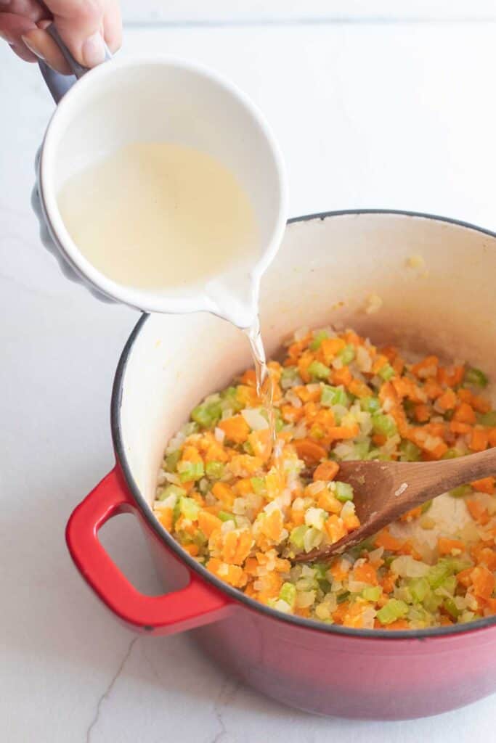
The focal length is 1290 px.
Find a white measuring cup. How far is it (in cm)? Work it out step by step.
Pixel: (168, 120)
Edges: (51, 26), (262, 271)
Apparent size = sqrt((262 - 51)**2 + (271 - 26)**2) = 323 px
True size ~ 12.5 cm
Depth = focal length * true size / apparent size = 1290 * 12.5 / 323 = 49.9 cm
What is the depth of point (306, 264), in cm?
61.0
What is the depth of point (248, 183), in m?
0.512
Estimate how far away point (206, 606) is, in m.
0.455
